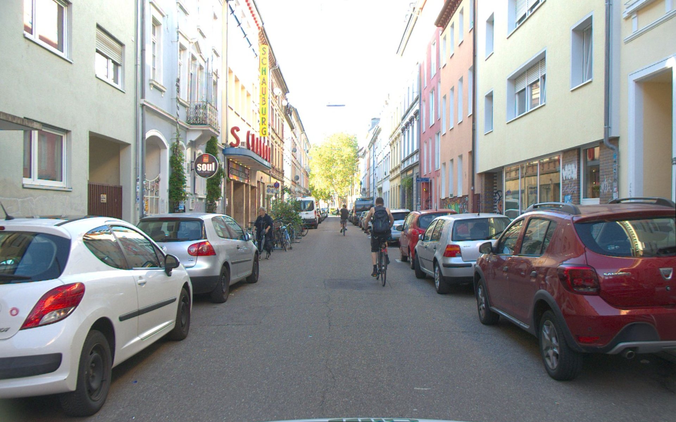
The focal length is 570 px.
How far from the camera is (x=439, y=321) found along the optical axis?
8020 mm

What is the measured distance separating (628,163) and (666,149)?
72 cm

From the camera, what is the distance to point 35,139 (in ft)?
37.8

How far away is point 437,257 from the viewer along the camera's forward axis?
35.4 feet

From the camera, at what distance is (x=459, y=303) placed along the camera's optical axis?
9.61m

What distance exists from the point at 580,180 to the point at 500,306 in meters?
7.81

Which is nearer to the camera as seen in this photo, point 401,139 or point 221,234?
point 221,234

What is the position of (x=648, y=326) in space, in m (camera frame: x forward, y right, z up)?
(4.75, 2.55, -0.95)

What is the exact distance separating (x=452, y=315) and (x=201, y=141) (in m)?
18.0

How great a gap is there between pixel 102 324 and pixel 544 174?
1431 cm

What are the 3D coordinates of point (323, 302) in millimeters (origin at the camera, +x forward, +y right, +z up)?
(9547, -336, -1517)

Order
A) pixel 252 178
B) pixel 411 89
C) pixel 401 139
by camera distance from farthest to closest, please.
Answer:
pixel 401 139, pixel 411 89, pixel 252 178

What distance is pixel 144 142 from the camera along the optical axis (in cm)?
1746

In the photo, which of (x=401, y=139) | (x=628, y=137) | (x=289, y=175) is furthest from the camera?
(x=289, y=175)

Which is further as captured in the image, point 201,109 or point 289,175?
point 289,175

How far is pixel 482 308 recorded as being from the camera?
26.9ft

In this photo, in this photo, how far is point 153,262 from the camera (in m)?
6.06

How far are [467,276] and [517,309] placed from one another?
3718 millimetres

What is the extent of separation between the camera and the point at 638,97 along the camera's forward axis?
37.3 ft

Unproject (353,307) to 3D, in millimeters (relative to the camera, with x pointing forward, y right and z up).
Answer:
(9042, 153, -1518)

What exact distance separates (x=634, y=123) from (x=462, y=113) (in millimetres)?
15271

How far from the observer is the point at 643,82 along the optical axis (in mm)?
11343

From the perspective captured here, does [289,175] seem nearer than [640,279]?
No
